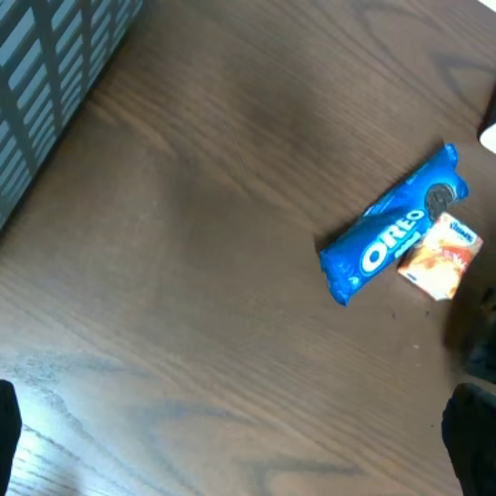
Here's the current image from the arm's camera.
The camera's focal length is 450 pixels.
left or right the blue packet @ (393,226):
right
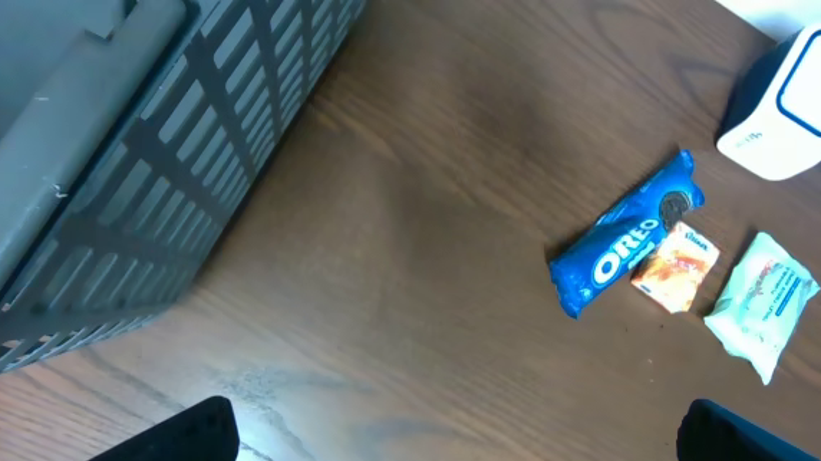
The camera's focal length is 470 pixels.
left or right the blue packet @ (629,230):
right
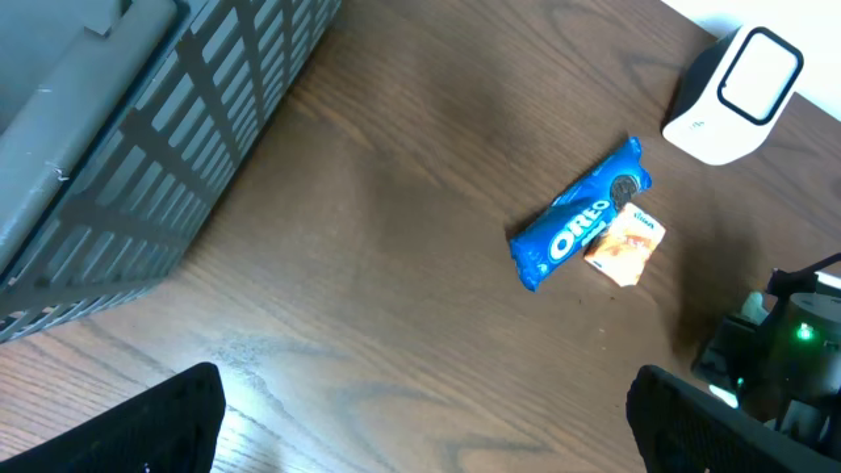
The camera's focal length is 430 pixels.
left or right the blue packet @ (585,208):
right
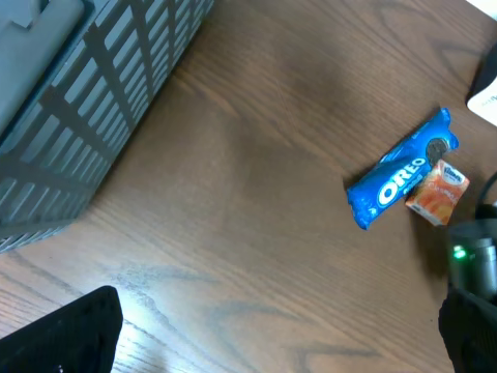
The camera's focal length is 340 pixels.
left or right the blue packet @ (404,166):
right
